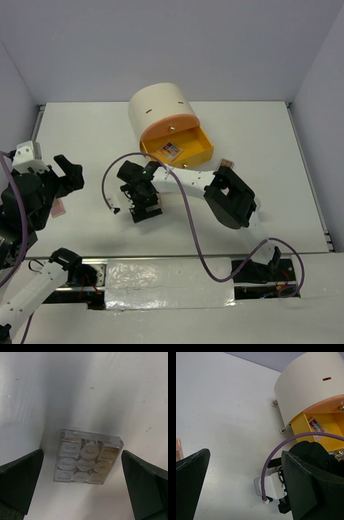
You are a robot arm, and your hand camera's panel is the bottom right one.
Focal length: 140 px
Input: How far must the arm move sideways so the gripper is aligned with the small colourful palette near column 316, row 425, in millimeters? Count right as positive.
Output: 229
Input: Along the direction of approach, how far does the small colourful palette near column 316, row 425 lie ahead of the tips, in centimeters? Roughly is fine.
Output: 25
